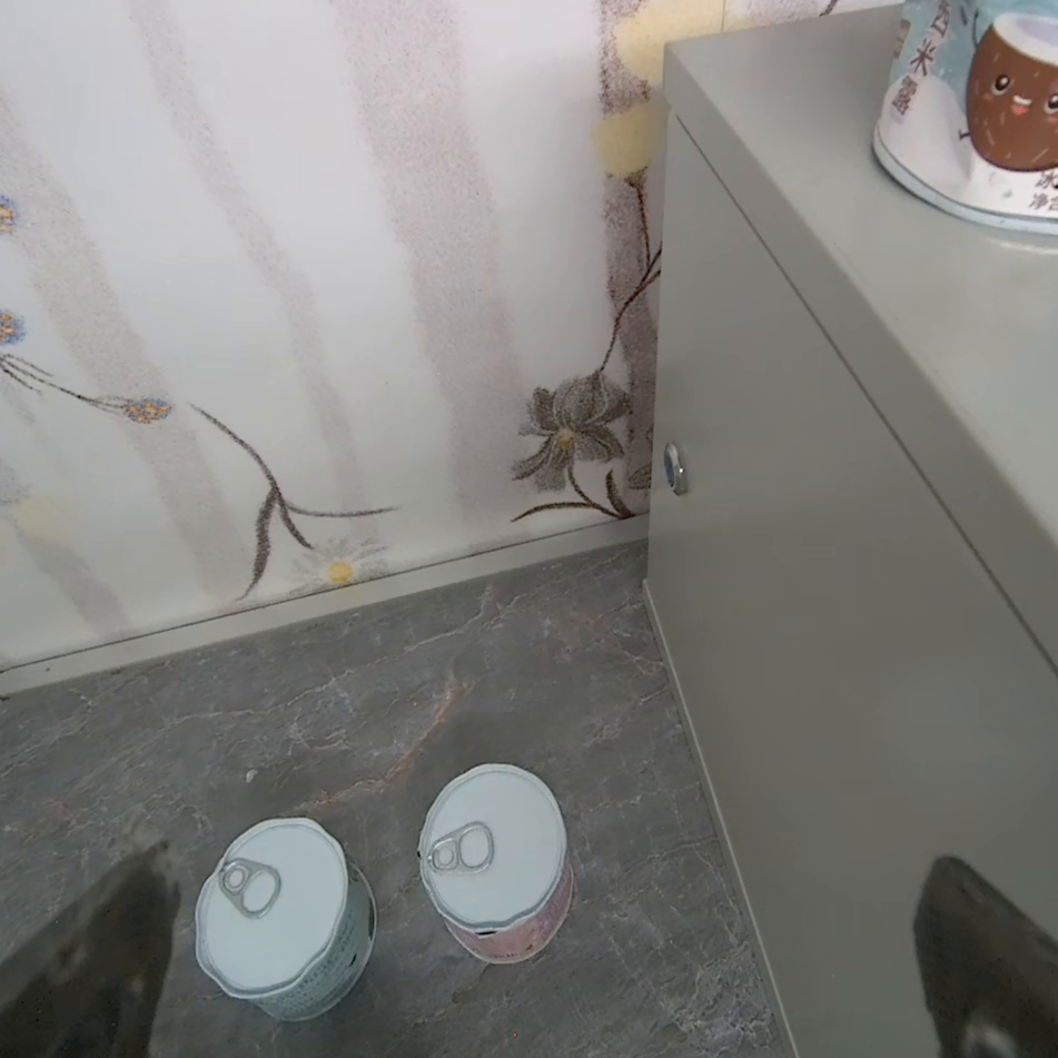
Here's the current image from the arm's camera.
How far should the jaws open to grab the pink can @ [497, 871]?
Around 2.9 inches, I'd say.
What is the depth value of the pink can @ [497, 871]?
Its depth is about 14.5 inches.
